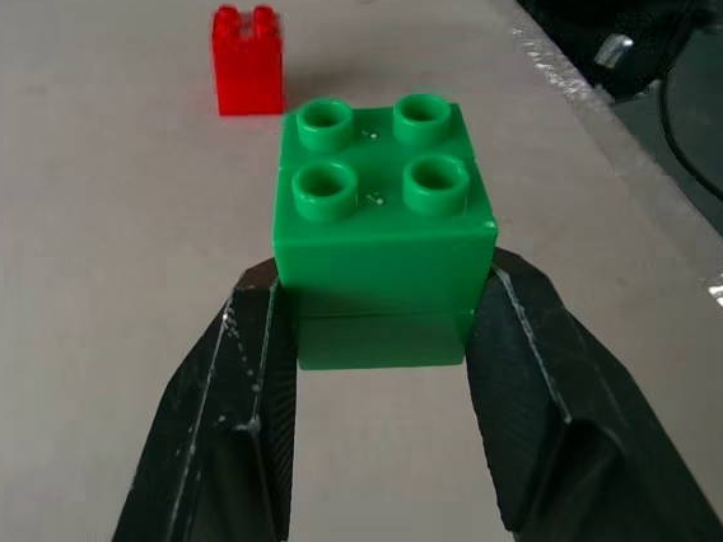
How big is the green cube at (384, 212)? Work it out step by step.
Actual span ~ 4.8 cm
Endpoints: (380, 108), (390, 364)
Span in the image = sqrt((390 - 380)**2 + (364 - 108)**2) = 256 px
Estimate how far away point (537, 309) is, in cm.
6.8
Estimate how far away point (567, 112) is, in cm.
24.7
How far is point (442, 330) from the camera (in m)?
0.09
